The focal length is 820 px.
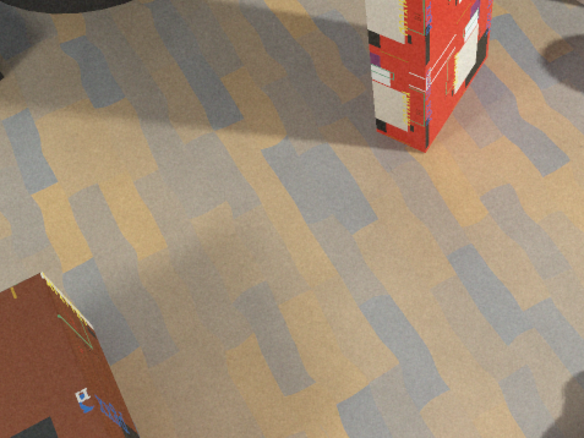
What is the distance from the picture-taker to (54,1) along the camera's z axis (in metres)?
0.576

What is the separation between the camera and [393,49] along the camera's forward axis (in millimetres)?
423

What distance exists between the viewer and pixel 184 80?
1.780 feet

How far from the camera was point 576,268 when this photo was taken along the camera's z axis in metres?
0.439

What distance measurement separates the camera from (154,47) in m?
0.560

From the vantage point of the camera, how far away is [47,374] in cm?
37.9

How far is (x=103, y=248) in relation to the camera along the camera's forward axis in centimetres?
48.8

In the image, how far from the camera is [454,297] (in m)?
0.441
